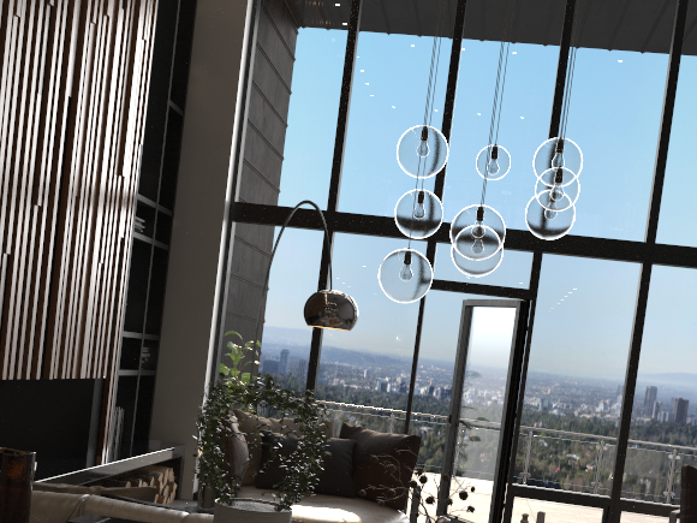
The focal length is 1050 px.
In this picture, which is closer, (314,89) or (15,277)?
(15,277)

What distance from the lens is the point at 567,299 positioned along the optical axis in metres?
8.64

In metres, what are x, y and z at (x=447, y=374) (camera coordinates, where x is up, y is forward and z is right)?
(-2.78, 25.88, 2.44)

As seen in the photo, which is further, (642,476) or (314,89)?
(314,89)

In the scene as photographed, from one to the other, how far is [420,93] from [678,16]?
207cm

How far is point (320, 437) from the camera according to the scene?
2820mm

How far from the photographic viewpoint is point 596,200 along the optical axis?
8.70 m

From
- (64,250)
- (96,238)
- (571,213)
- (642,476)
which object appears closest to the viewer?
(571,213)

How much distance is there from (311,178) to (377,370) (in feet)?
5.58

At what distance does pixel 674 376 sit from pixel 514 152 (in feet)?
7.30

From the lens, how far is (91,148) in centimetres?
649

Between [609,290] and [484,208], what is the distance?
169 inches

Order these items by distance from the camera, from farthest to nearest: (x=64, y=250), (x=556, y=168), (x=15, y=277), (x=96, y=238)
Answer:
(x=96, y=238) > (x=64, y=250) > (x=15, y=277) > (x=556, y=168)

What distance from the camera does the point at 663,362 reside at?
8492 millimetres

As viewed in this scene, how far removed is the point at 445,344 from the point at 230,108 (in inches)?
699

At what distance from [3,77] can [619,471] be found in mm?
5559

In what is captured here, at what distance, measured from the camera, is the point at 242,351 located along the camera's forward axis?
29.2 feet

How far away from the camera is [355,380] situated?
878cm

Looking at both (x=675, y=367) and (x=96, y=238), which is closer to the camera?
(x=96, y=238)

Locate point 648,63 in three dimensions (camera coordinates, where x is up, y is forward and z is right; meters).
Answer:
(1.54, 8.76, 2.38)

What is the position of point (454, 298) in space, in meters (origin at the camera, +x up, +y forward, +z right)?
(-0.93, 26.06, 2.61)

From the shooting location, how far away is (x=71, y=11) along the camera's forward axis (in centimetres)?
606

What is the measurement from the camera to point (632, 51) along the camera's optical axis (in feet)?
28.8
